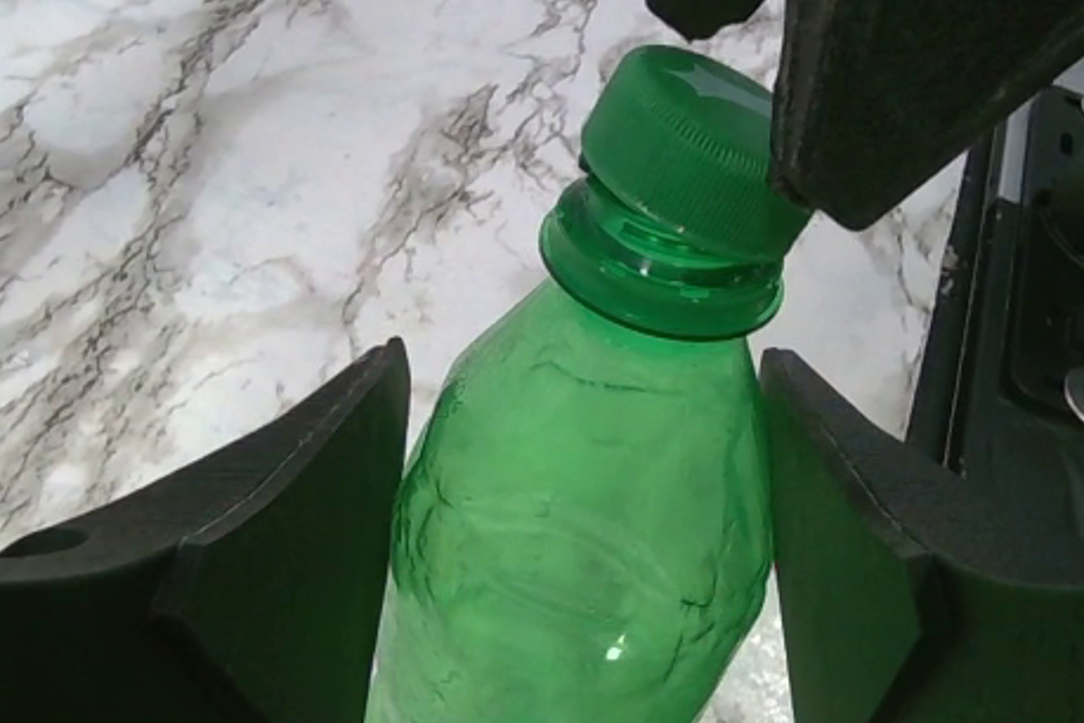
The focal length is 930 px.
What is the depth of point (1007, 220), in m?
0.413
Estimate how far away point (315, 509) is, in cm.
10.0
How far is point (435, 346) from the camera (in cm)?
32.1
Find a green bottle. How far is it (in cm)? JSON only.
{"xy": [584, 513], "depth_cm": 11.8}
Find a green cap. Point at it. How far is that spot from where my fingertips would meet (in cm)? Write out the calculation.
Where the fingertips would meet: pixel (584, 372), depth: about 14.9 cm
Green cap: pixel (678, 126), depth: about 10.1 cm
Forward = object depth - fingertip depth = 10.1 - 14.9 = -4.8 cm
Right of the fingertips: about 1.2 cm
Down from the fingertips: about -3.3 cm
Distance = sqrt(forward^2 + right^2 + down^2) = sqrt((-4.8)^2 + 1.2^2 + (-3.3)^2) = 5.9 cm
